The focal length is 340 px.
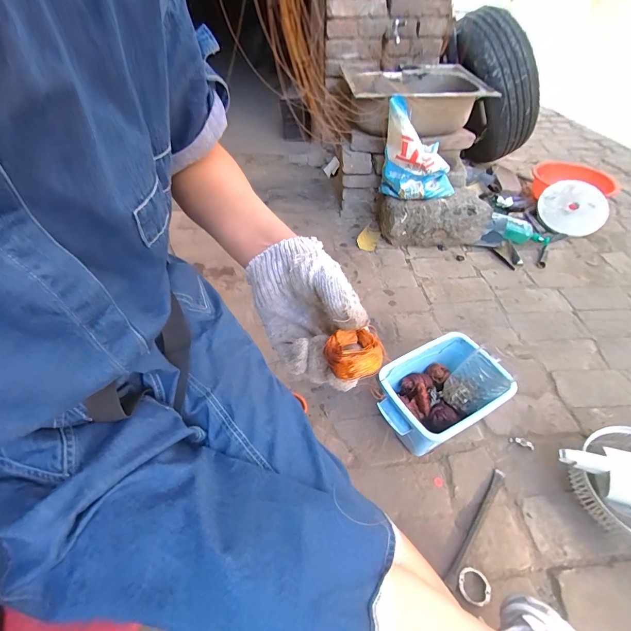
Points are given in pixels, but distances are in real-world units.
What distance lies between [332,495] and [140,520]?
0.635 feet

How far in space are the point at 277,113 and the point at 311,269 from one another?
1.799 m

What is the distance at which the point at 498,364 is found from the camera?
0.749m

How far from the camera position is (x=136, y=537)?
0.301 m

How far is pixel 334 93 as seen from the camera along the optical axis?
59.36 inches

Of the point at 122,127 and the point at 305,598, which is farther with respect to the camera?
the point at 305,598

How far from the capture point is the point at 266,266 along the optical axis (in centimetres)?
29.0

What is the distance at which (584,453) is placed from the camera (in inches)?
25.84

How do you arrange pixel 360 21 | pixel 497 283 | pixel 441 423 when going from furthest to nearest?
pixel 360 21 > pixel 497 283 > pixel 441 423

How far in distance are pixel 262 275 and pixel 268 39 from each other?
1.901 m

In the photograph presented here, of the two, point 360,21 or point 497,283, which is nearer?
point 497,283

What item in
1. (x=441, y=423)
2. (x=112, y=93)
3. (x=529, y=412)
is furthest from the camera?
(x=529, y=412)

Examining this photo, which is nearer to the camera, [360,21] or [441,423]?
[441,423]

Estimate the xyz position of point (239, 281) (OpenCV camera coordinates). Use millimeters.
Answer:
(-269, -122, 1199)

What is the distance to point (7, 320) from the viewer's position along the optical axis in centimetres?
20.5

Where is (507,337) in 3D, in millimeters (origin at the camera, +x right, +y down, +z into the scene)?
(587, 67, 1028)

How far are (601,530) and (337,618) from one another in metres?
0.684

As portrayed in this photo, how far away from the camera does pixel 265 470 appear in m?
0.394

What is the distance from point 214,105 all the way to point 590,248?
58.28 inches

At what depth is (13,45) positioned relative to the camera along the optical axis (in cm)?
15.1

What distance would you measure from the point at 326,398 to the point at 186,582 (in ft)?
2.040

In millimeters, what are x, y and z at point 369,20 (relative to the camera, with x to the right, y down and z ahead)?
(218, -1193, 1362)

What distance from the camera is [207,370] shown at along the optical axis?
0.428 meters
